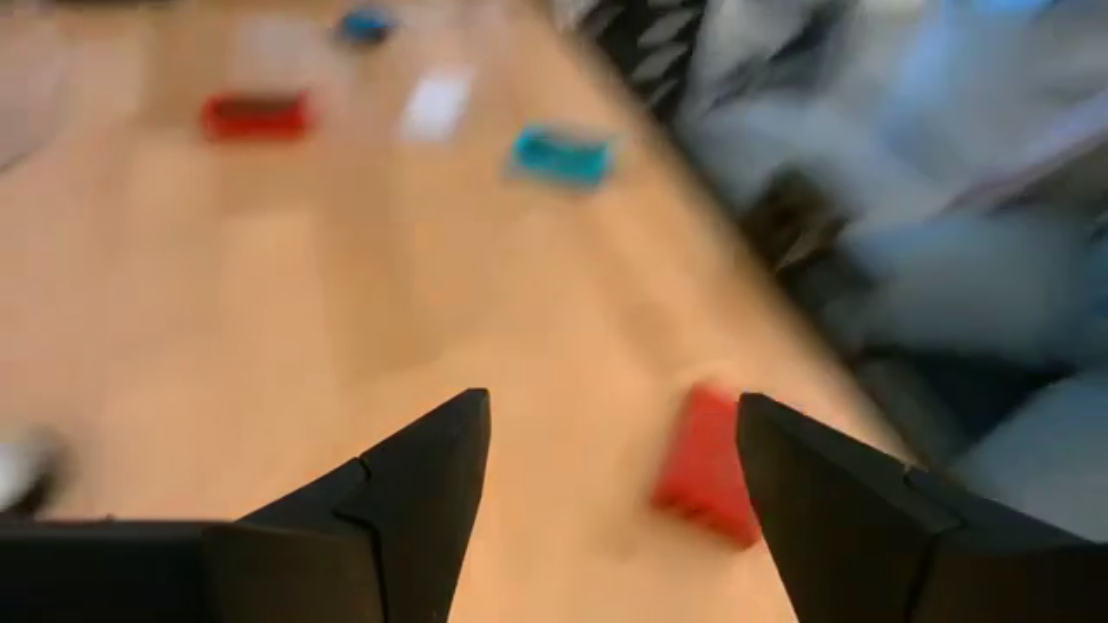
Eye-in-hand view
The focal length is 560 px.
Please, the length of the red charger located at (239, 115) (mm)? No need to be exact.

66 mm.

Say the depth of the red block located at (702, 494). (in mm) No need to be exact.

217 mm.

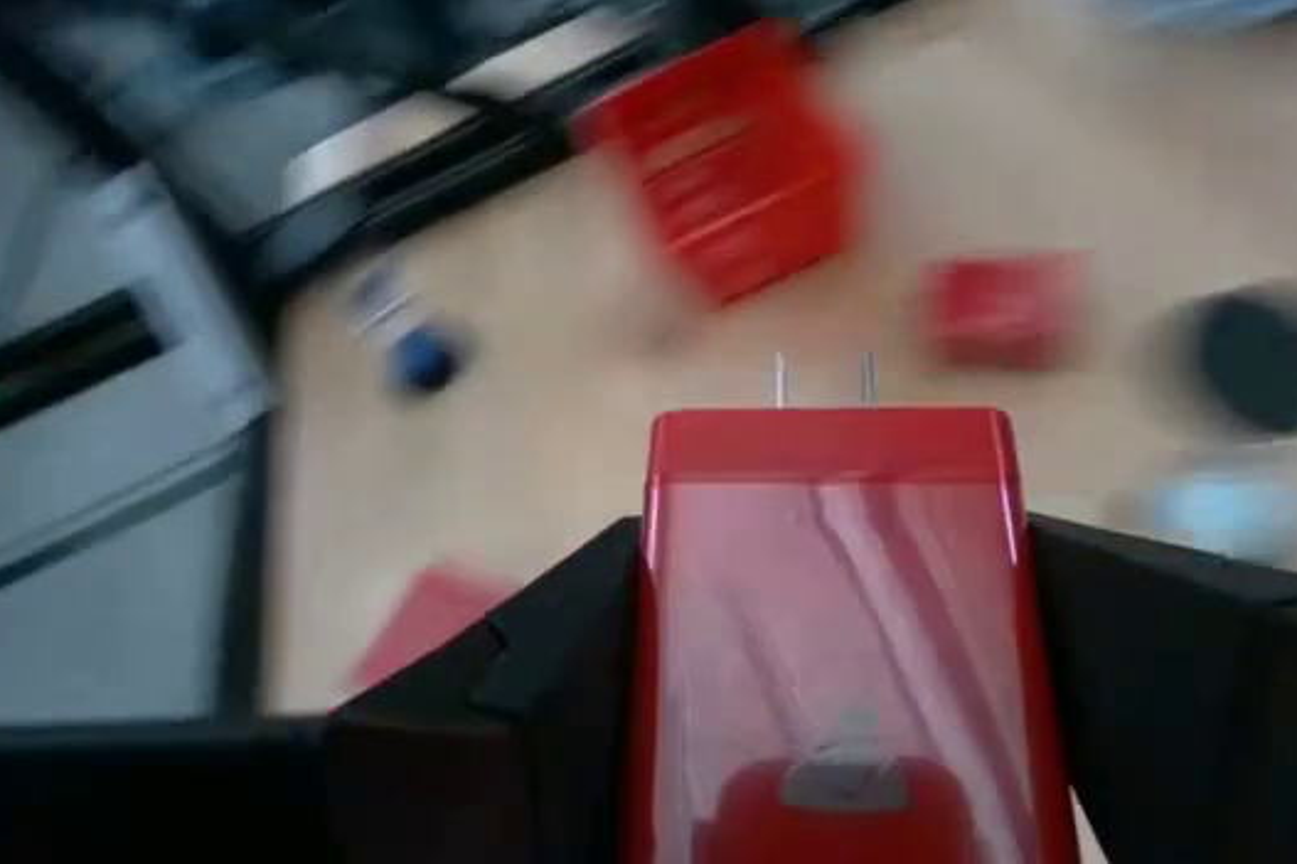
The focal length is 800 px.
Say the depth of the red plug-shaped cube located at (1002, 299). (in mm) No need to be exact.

329 mm.

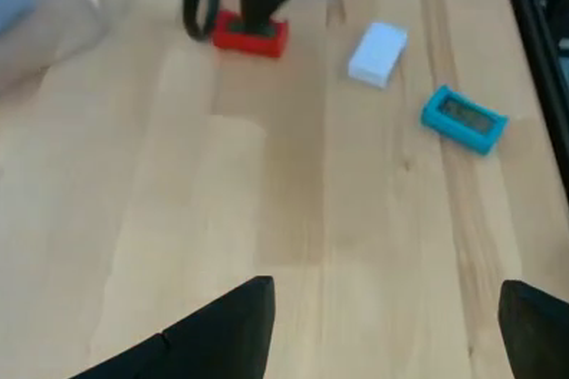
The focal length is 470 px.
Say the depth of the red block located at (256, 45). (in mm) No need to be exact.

407 mm.

